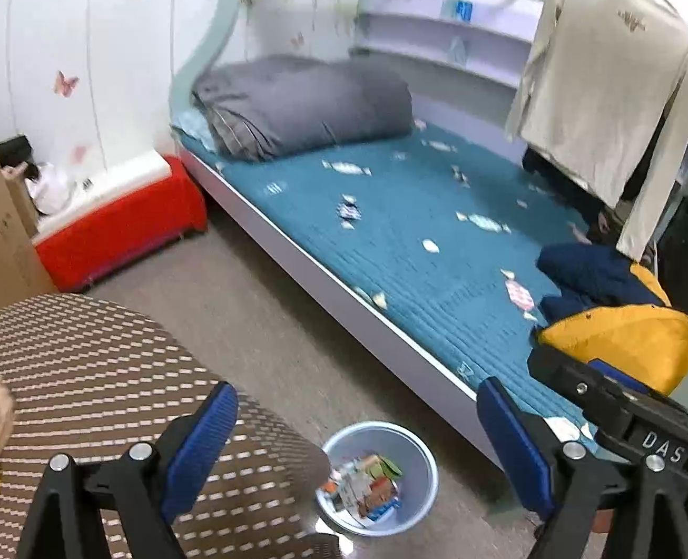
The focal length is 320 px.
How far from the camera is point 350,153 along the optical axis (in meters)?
1.194

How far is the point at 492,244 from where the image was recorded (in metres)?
0.826

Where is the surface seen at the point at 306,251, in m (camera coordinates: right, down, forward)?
(-0.091, -0.069, 0.782)

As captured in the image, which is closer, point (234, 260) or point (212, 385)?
point (212, 385)

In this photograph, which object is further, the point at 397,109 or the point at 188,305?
the point at 397,109

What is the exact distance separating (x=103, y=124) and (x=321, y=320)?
1.330 meters

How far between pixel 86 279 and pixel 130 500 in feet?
4.813

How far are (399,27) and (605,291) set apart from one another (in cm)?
168.2

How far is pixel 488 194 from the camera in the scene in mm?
1061

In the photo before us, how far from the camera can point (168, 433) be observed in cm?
7.7

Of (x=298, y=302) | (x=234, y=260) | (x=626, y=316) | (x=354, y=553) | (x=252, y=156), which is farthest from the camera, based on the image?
(x=234, y=260)

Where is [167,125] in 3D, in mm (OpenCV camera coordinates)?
(-863, -756, 1283)

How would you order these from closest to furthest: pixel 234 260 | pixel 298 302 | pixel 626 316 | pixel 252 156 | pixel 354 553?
pixel 626 316, pixel 354 553, pixel 252 156, pixel 298 302, pixel 234 260

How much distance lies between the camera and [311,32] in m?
1.428

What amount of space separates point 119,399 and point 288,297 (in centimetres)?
101.2

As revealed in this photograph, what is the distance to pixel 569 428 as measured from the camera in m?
0.432

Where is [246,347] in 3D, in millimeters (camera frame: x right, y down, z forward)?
(-326, 226, 1033)

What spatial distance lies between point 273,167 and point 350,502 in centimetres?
104.5

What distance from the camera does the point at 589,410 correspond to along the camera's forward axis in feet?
0.320

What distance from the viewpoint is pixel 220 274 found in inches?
49.89

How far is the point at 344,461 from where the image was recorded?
2.391 ft

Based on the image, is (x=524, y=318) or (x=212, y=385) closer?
(x=212, y=385)

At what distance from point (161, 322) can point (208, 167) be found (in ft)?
1.990
